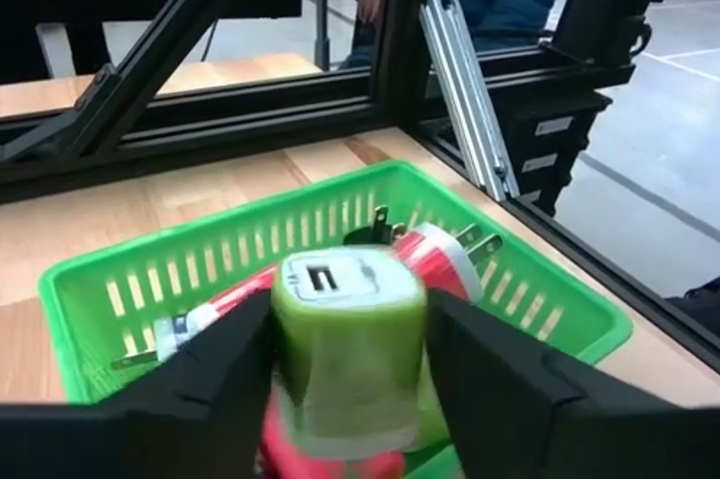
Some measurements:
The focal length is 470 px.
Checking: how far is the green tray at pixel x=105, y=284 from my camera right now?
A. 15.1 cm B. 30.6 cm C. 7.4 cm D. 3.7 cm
A. 15.1 cm
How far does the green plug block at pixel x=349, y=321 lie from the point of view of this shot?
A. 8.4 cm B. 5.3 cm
A. 8.4 cm
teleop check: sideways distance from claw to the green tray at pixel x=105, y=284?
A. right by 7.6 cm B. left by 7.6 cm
B. left by 7.6 cm
